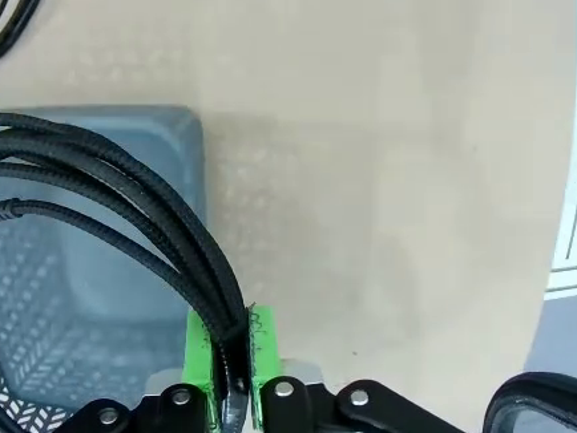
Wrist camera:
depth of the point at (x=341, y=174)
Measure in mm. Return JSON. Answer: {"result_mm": 345}
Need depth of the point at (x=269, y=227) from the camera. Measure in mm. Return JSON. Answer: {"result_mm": 356}
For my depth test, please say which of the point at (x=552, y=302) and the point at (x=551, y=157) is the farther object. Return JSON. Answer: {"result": "point at (x=552, y=302)"}
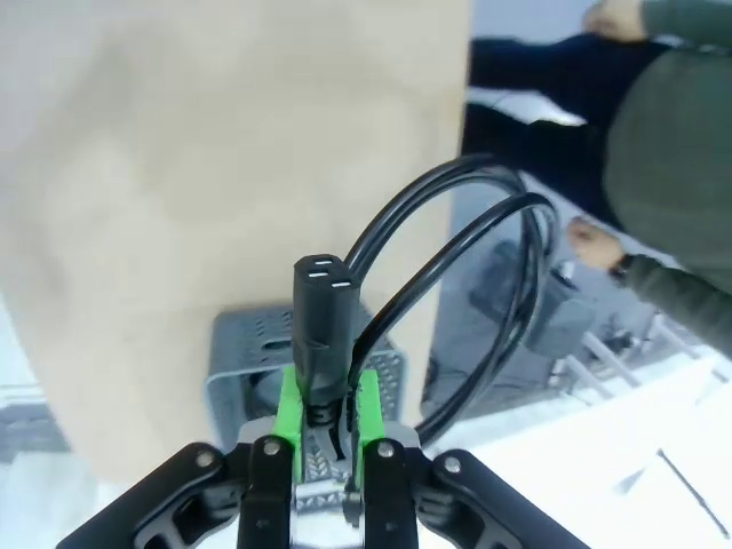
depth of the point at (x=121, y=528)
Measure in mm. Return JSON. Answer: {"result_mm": 65}
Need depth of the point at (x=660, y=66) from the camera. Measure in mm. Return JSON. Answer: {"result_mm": 422}
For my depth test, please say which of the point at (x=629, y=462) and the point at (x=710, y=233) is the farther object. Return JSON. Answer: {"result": "point at (x=629, y=462)"}
